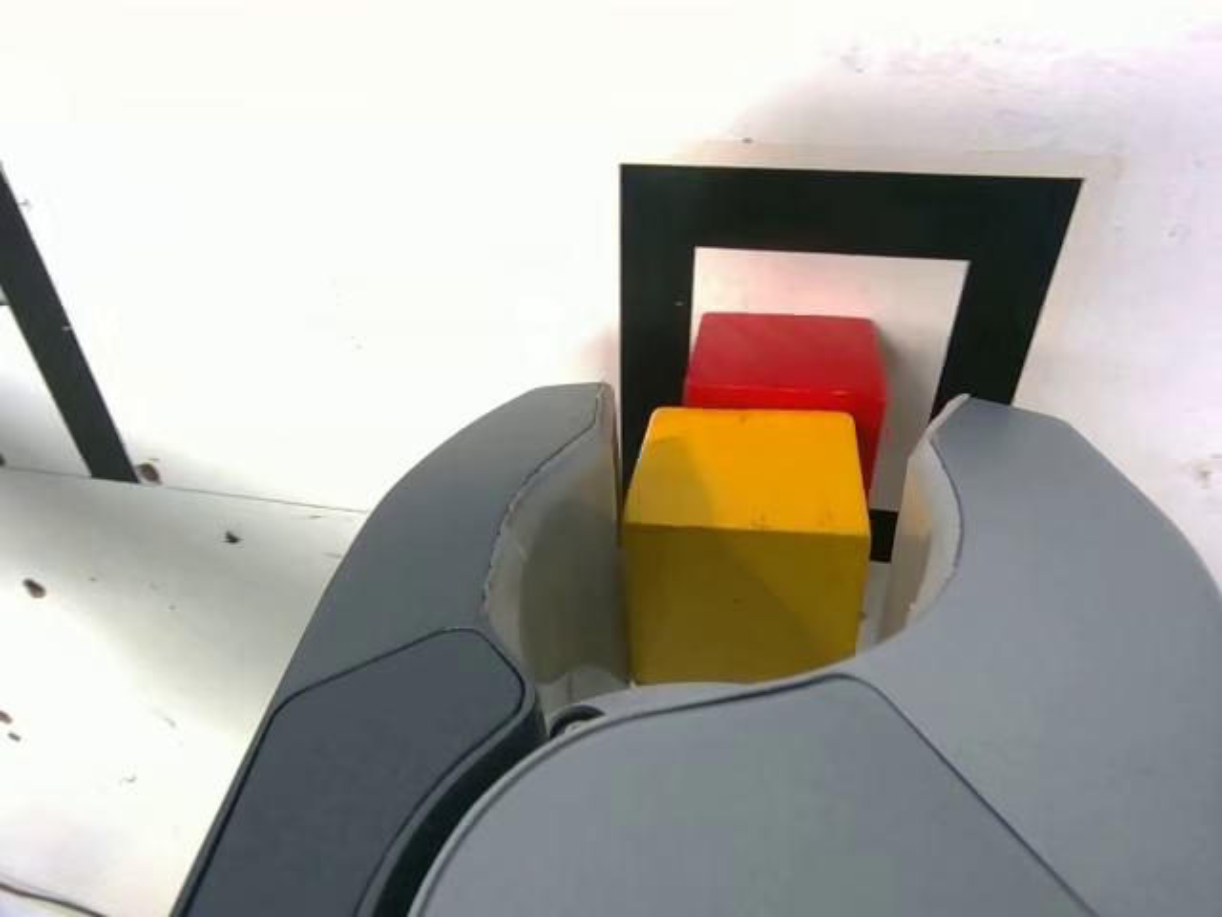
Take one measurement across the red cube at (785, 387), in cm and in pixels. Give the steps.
Physical span: about 4.0 cm
Edges: (688, 366), (884, 409)
Span in pixels = sqrt((884 - 688)^2 + (409 - 366)^2) = 201 px
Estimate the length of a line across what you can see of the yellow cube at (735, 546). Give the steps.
Physical span: about 3.8 cm
Edges: (625, 546), (867, 546)
Span in pixels = 867 - 625 = 242 px
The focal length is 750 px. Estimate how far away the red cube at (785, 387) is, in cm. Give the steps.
Distance from the camera = focal length * physical span / span in pixels = 750 * 4.0 / 201 = 14.9 cm
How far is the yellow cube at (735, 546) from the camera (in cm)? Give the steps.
Distance from the camera = focal length * physical span / span in pixels = 750 * 3.8 / 242 = 11.8 cm
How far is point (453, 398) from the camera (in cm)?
21.0
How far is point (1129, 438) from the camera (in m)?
0.178
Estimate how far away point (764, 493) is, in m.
0.123
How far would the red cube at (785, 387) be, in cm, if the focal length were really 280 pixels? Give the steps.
Distance from the camera = focal length * physical span / span in pixels = 280 * 4.0 / 201 = 5.6 cm
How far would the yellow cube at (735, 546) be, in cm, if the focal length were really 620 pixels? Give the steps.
Distance from the camera = focal length * physical span / span in pixels = 620 * 3.8 / 242 = 9.7 cm
